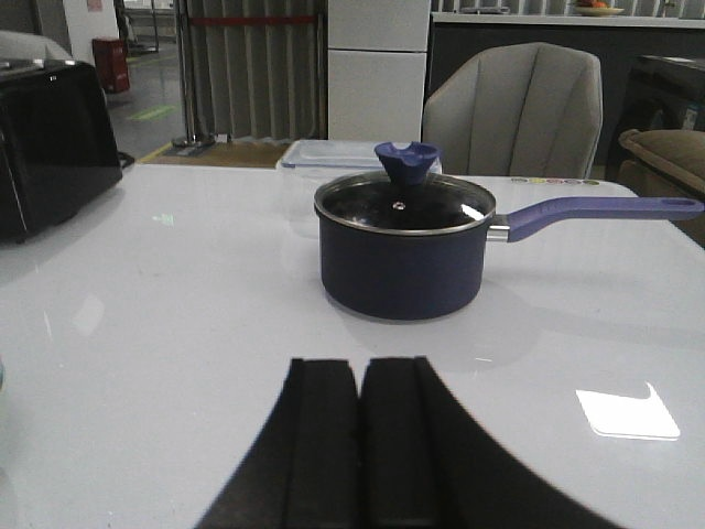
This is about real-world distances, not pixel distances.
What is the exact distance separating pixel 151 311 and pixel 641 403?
41.6cm

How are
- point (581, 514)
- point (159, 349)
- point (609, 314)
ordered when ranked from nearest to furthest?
point (581, 514)
point (159, 349)
point (609, 314)

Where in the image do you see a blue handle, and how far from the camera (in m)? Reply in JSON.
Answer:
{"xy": [595, 211], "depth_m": 0.493}

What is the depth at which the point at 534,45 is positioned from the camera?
5.101 ft

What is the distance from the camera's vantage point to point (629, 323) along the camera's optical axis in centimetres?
50.2

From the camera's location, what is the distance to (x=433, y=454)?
0.279ft

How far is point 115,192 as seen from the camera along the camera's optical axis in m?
0.806

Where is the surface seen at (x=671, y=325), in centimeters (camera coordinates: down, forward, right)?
(6.7, 49.9, 29.4)

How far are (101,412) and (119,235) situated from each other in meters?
0.328

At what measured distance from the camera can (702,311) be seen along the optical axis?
0.525 m

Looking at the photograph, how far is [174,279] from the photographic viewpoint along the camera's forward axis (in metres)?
0.568

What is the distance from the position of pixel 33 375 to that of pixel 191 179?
49.8cm

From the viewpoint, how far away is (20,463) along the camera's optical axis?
0.341m

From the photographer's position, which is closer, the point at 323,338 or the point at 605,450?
the point at 605,450

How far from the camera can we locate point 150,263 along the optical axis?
599mm

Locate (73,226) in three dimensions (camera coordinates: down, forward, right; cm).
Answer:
(-3.2, 68.6, -34.6)

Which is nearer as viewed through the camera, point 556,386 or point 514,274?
point 556,386

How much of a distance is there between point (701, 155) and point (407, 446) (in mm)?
1595
